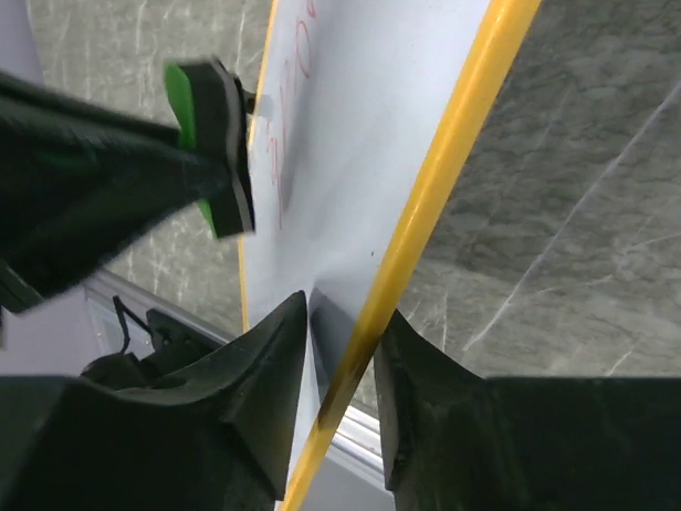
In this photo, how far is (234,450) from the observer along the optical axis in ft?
0.214

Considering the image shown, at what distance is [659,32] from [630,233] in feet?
0.337

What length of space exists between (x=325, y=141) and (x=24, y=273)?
0.349 ft

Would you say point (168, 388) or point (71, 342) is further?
point (71, 342)

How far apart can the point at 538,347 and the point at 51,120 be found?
11.66 inches

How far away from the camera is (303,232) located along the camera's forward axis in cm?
17.6

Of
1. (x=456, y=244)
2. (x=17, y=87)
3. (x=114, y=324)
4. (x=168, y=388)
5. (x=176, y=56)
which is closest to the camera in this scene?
(x=168, y=388)

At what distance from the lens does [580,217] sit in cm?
25.1

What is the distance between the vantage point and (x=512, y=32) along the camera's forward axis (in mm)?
73

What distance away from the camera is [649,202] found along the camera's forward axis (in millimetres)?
228

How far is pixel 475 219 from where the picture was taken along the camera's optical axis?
0.289m

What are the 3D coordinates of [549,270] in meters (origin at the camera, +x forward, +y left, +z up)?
(0.272, -0.134, -0.010)

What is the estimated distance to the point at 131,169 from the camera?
0.152 meters

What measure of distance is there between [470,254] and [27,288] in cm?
25.0

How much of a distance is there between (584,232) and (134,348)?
0.652 metres

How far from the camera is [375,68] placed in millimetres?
119

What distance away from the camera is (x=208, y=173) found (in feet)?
0.554

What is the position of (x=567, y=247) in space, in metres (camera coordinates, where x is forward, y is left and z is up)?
(0.261, -0.139, 0.005)

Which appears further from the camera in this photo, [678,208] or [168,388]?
[678,208]

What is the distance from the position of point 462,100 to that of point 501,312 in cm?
25.0

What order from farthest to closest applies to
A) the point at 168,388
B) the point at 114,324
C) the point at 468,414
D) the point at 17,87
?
the point at 114,324 > the point at 17,87 > the point at 168,388 > the point at 468,414

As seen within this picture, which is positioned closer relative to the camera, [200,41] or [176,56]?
[200,41]

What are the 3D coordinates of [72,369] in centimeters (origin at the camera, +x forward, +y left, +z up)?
(75.5, 46.0, -19.6)
